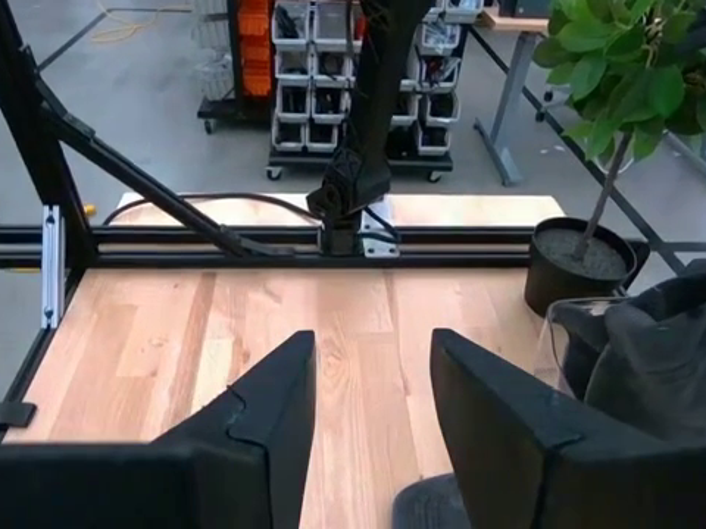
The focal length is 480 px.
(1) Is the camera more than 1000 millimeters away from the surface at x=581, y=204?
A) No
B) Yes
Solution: B) Yes
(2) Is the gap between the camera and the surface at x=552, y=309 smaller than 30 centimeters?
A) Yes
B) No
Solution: B) No
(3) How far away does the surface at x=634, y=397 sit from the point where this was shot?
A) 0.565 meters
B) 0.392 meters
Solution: B) 0.392 meters
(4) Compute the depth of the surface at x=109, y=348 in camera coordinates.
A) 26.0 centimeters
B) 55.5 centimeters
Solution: B) 55.5 centimeters
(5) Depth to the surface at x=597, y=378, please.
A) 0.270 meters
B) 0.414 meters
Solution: B) 0.414 meters
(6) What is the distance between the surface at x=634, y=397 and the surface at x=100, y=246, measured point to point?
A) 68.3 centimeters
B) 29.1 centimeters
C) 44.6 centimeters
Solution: A) 68.3 centimeters
